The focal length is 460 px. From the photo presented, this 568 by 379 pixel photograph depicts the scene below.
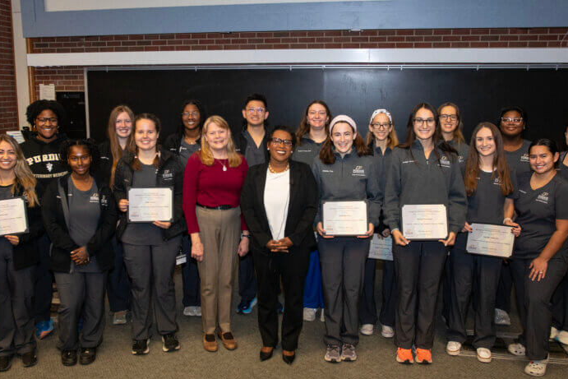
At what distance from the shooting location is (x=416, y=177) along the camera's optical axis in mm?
3112

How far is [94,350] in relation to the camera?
3.29 meters

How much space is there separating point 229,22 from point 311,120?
6.88 feet

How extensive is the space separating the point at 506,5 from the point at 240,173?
332cm

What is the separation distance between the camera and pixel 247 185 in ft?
10.2

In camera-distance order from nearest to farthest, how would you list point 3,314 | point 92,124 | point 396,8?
point 3,314
point 396,8
point 92,124

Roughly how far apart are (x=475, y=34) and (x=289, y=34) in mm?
2053

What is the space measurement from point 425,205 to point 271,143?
3.58 feet

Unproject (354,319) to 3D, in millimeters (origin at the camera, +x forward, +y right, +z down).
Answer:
(3290, 492, 904)

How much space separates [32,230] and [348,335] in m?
2.30

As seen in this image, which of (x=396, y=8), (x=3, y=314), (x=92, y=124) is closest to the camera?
(x=3, y=314)

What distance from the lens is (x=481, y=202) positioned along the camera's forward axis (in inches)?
124

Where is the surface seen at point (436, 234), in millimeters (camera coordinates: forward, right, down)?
(3037, 990, 288)

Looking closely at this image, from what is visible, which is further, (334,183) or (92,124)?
(92,124)

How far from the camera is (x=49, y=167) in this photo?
11.4 feet

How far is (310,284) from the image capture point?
3999 mm

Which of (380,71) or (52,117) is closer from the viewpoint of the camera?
(52,117)

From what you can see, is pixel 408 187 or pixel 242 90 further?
pixel 242 90

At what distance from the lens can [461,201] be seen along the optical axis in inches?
124

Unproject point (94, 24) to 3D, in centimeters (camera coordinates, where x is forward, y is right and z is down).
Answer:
(510, -219, -191)

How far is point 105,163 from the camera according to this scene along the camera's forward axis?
3461 millimetres

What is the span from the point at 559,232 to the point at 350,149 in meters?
1.41

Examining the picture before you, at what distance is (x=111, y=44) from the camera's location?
5.52 metres
